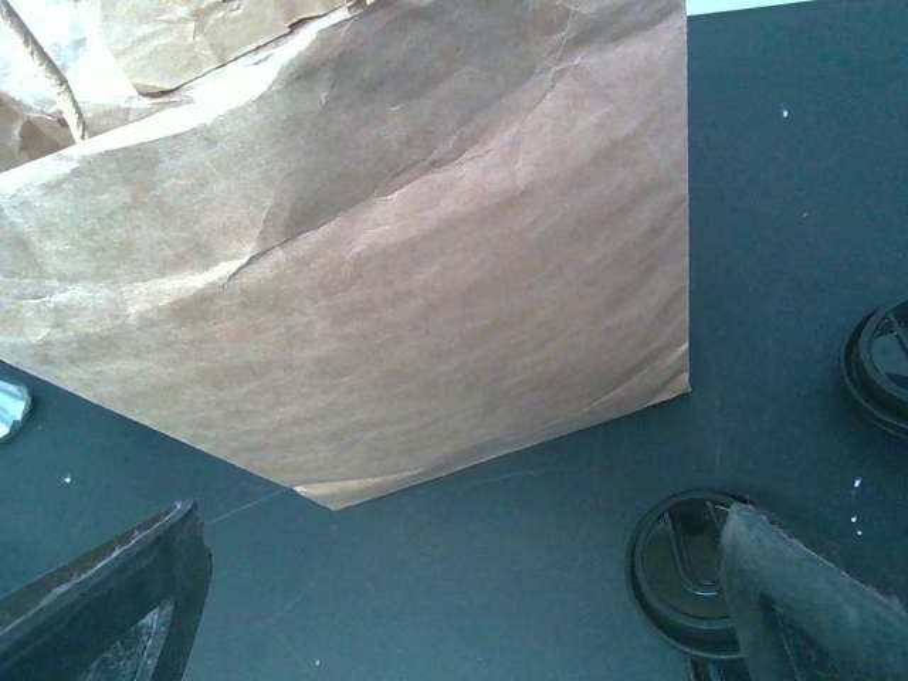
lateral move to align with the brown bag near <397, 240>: 20 mm left.
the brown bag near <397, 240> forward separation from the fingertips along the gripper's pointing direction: 100 mm.
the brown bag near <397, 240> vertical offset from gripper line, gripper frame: 24 mm up.
